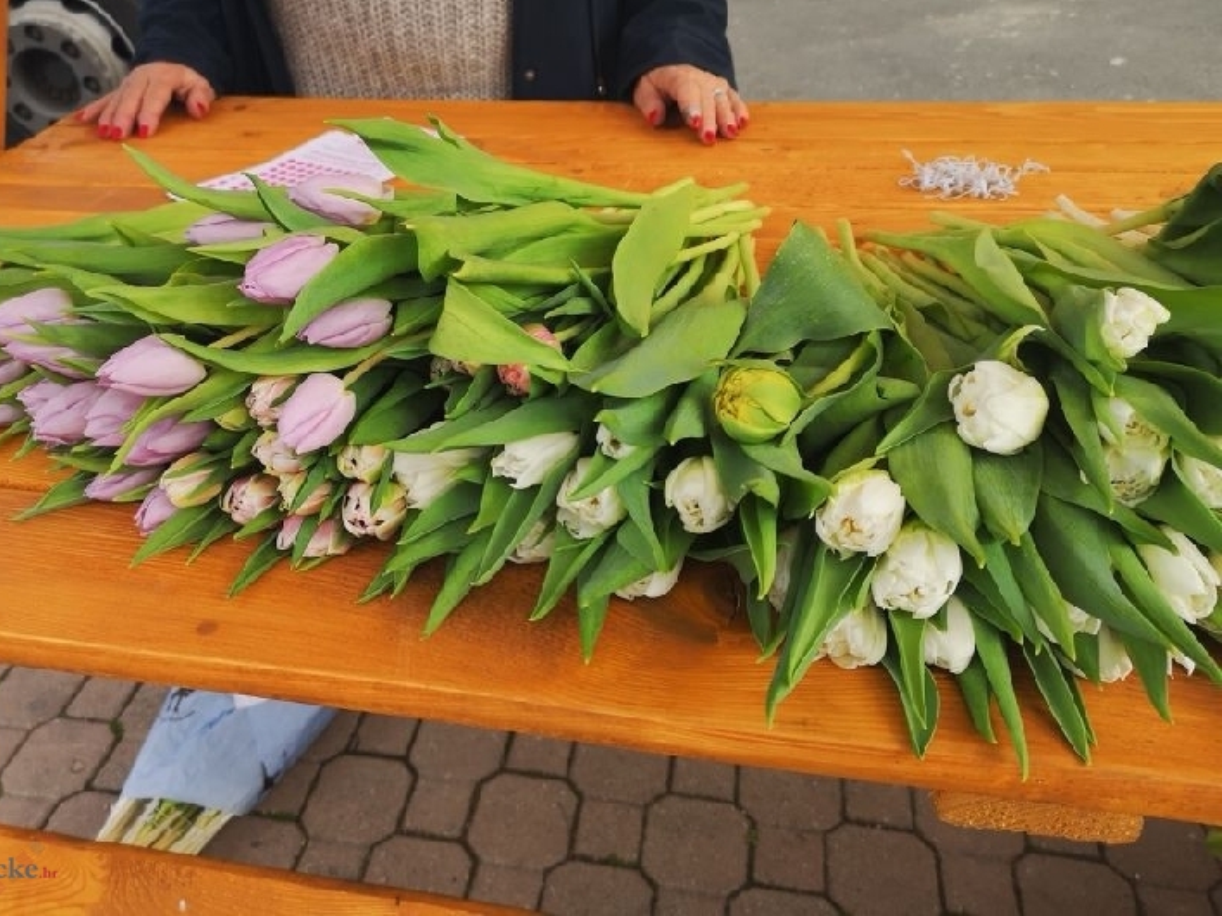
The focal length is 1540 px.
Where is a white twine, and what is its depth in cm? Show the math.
Position in the image: (967, 177)
Opposite edges: (901, 178), (1046, 170)
Size in pixels = √((1046 − 901)² + (178 − 170)²) = 145 px
True size ≈ 12.7 cm
Distance = focal length × true size ÷ size in pixels = 1540 × 12.7 ÷ 145 = 134.9 cm
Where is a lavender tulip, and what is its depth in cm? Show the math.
Position in the image: (151, 368)
Opposite edges: (99, 368), (206, 372)
Size in pixels = √((206 − 99)² + (372 − 368)²) = 107 px
True size ≈ 7.1 cm
Distance = focal length × true size ÷ size in pixels = 1540 × 7.1 ÷ 107 = 102.2 cm
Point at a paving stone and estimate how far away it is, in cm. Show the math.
Position in the image: (57, 759)
Opposite edges: (2, 787), (109, 731)
Size in pixels = √((109 − 2)² + (787 − 731)²) = 121 px
True size ≈ 14.7 cm
Distance = focal length × true size ÷ size in pixels = 1540 × 14.7 ÷ 121 = 187.1 cm
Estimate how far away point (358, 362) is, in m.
0.998
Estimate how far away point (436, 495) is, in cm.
100.4
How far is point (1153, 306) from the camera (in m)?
0.918
